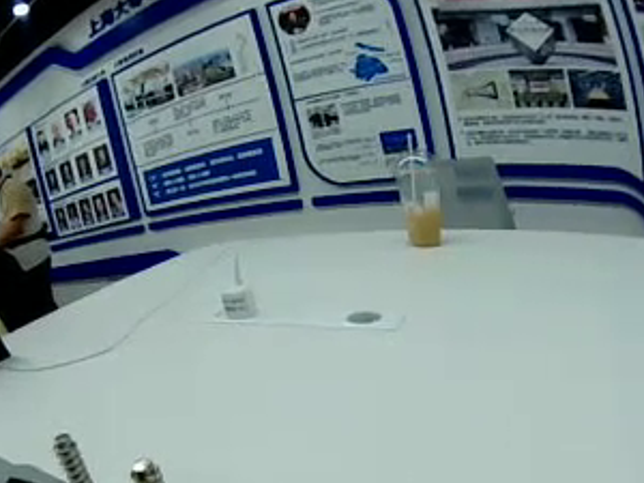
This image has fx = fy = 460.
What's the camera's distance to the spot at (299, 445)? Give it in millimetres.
Close to 291 millimetres.
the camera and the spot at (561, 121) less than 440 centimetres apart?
Yes.
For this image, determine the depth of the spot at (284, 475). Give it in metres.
0.259 metres.
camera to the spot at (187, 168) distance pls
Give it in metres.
About 2.776 metres from the camera.
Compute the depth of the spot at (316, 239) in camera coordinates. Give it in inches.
About 44.3 inches from the camera.
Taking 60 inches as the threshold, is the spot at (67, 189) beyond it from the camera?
Yes.
